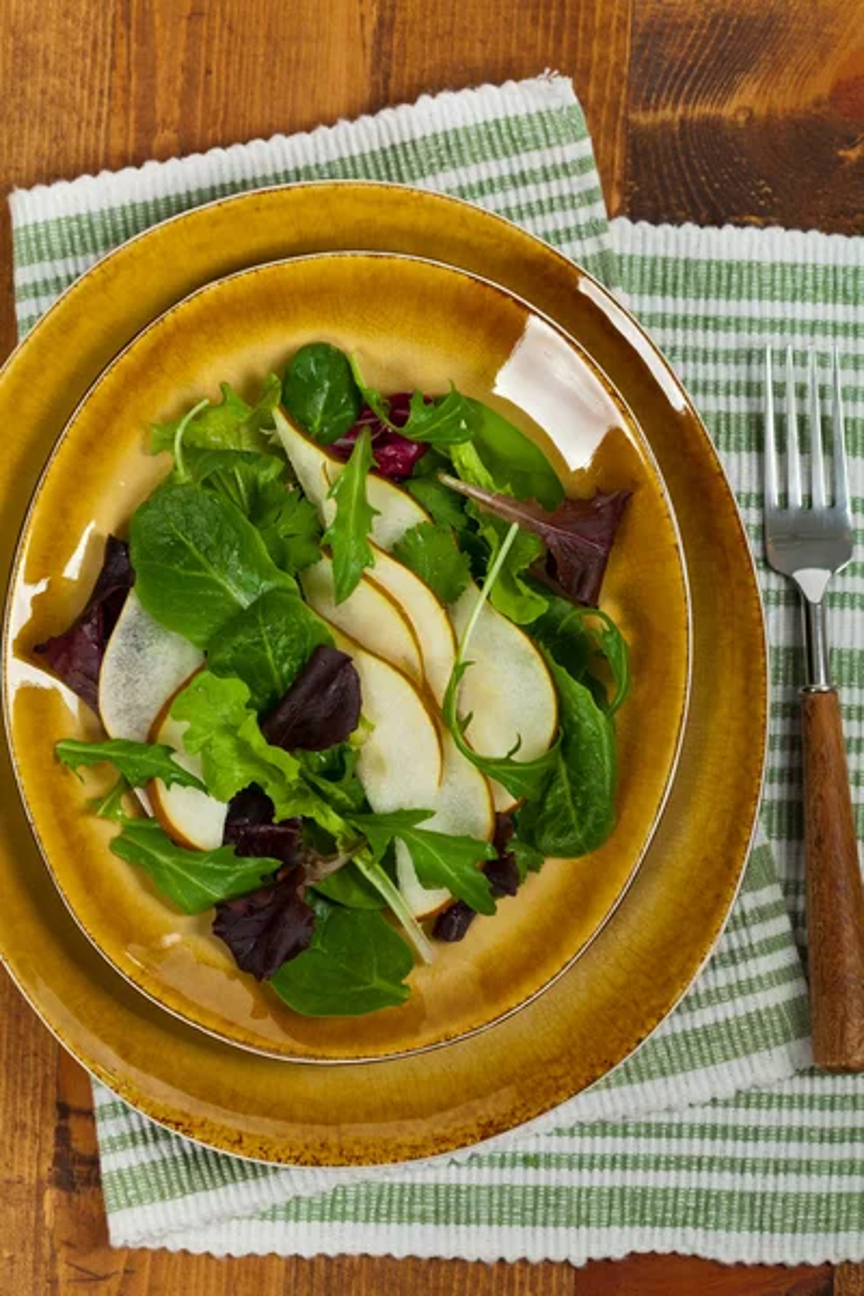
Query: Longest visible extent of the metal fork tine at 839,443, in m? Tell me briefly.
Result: Maybe 0.049 m.
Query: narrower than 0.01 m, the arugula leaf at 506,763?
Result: no
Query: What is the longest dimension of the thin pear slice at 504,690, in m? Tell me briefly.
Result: Roughly 0.063 m.
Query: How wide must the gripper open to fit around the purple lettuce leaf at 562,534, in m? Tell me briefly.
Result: About 0.028 m.
